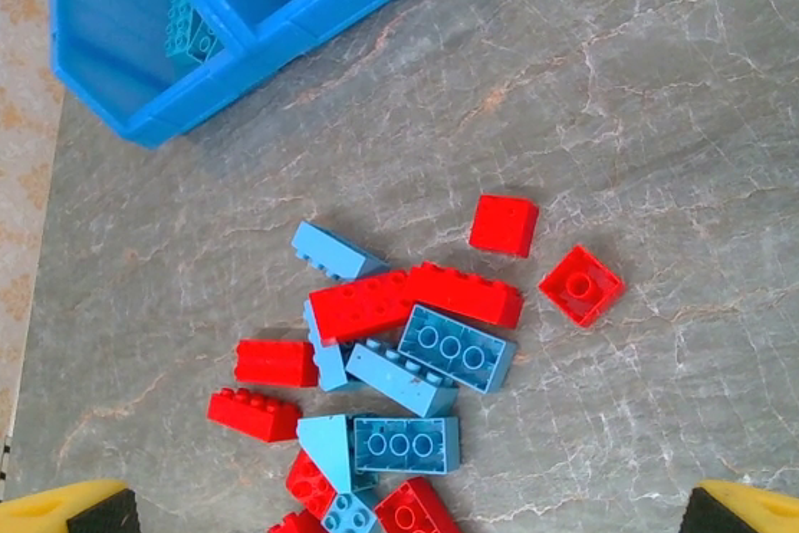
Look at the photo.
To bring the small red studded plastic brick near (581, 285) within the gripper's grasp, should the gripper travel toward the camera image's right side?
yes

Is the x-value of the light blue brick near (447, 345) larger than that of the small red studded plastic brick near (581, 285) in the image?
no

